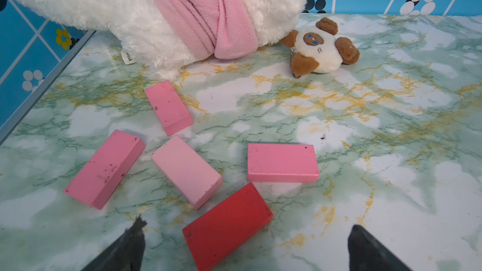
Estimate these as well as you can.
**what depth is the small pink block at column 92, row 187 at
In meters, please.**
0.17 m.

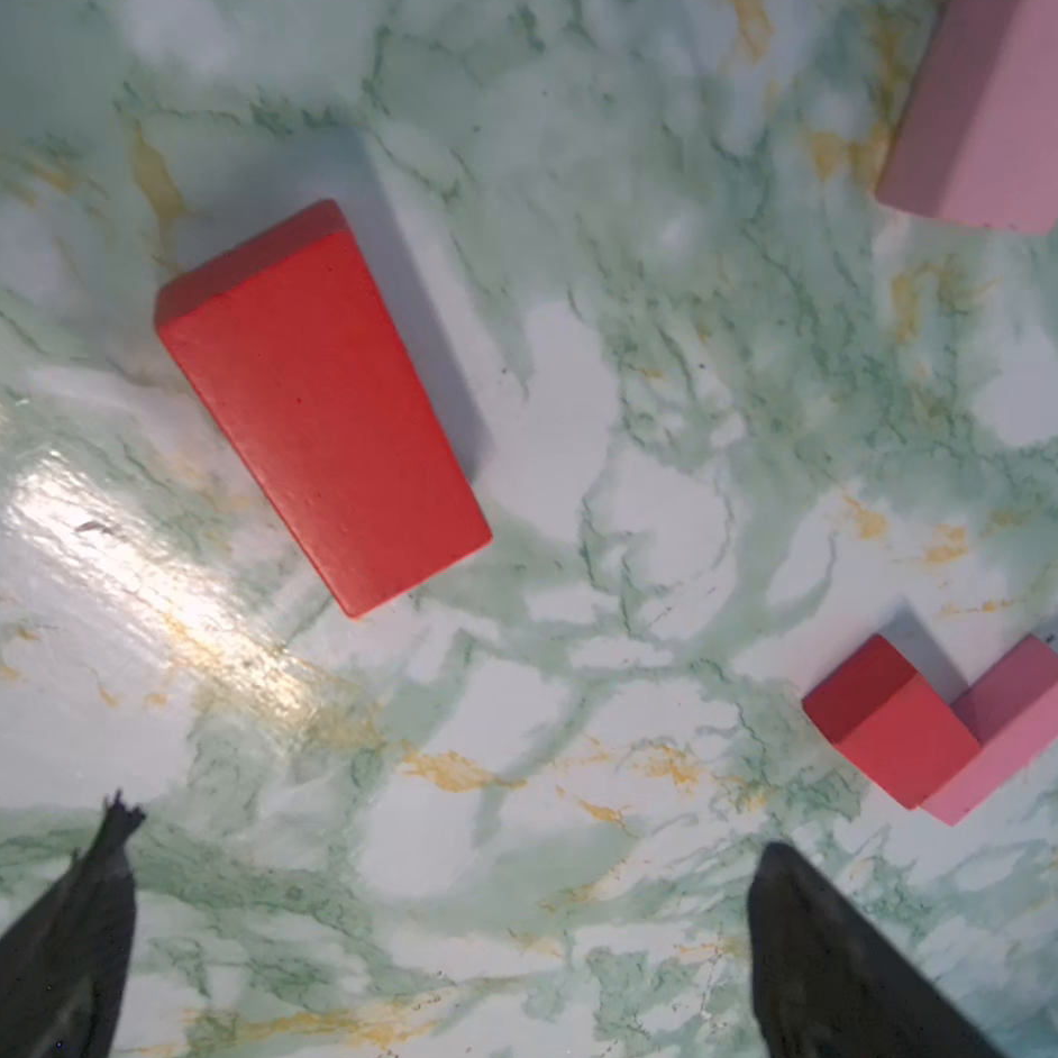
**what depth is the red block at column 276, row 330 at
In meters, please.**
0.11 m.

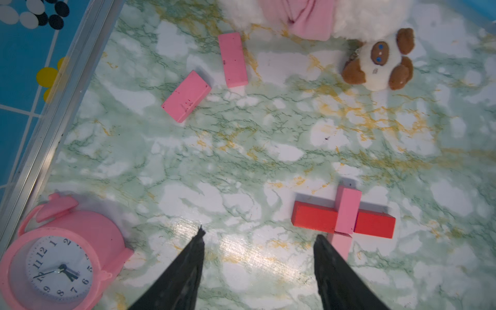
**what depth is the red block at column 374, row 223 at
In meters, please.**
0.26 m.

